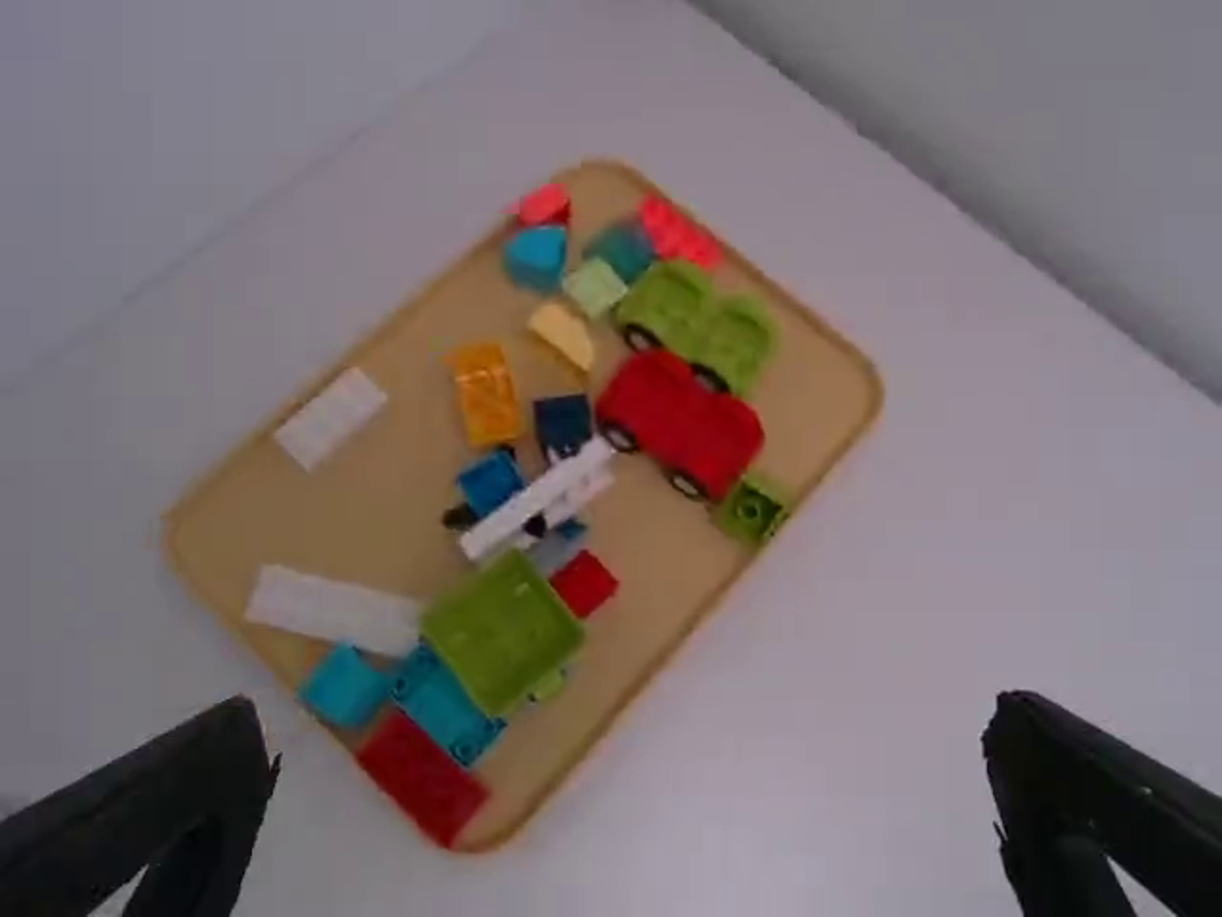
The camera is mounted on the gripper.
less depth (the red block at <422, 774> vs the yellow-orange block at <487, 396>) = red block
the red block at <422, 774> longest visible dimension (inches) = 2.5
